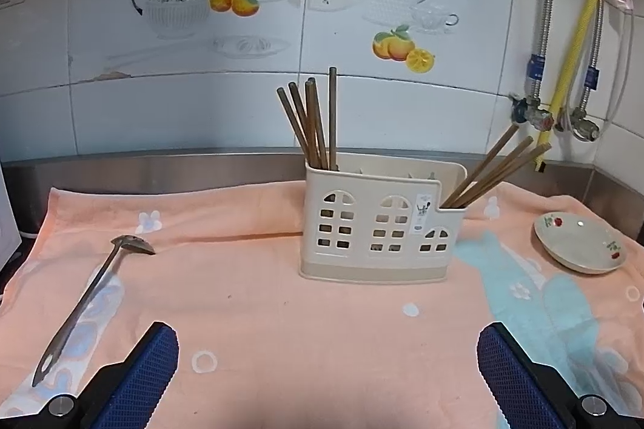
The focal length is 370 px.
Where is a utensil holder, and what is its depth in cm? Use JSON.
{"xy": [376, 224], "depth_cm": 42.0}
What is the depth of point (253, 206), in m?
0.508
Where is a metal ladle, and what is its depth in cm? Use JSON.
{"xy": [133, 243], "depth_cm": 42.6}
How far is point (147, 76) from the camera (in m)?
0.434
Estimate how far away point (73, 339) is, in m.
0.301
